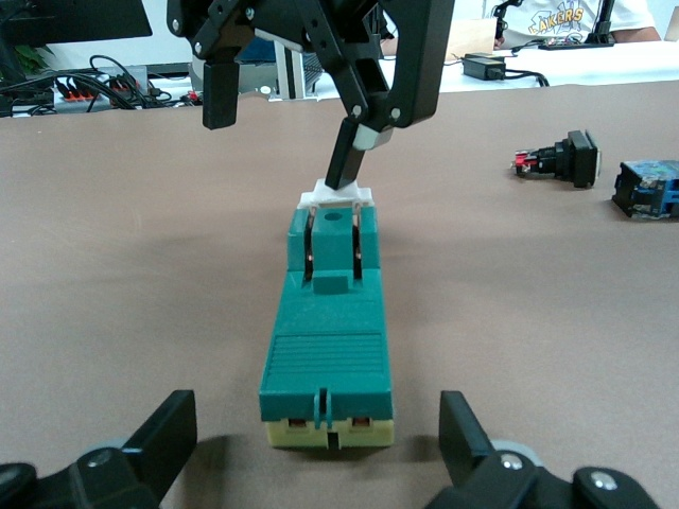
How far do you reckon the point at (x=329, y=318) is from the point at (x=589, y=258)?

About 174 mm

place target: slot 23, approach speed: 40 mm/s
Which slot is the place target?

Slot 23

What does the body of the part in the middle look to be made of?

It looks like molded plastic.

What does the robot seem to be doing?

Handling or assembling an electrical-looking part

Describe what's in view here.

A teal and cream plastic part with a white piece at its far end sits on a brown tabletop, with a black robot arm reaching down to it from above. Black gripper fingers show at the two bottom corners, and a small black part with red on it and a blue block lie off to the right. Behind the table there are cables, electronics and a person in a white printed shirt.

How much is the distance from the point at (x=506, y=180) to the point at (x=573, y=171)?

About 51 mm

